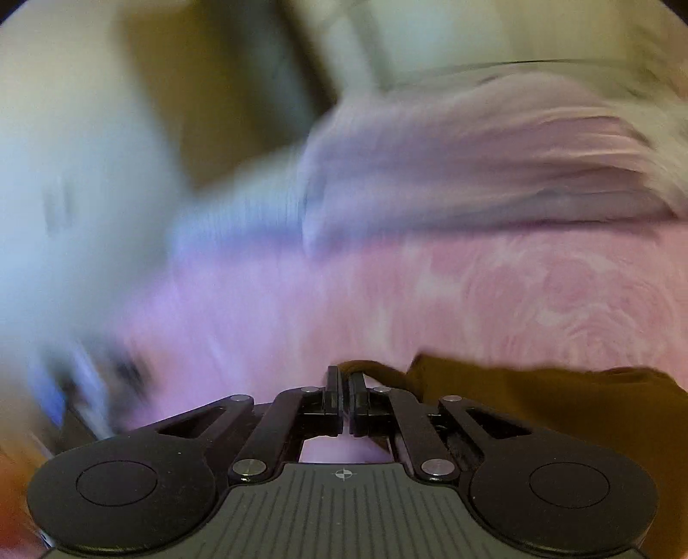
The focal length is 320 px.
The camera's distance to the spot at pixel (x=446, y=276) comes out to 1.5 feet.
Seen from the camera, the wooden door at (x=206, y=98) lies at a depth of 6.9 feet.
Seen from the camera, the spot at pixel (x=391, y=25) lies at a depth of 4.9 feet.
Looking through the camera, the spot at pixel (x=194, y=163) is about 6.6 feet away.
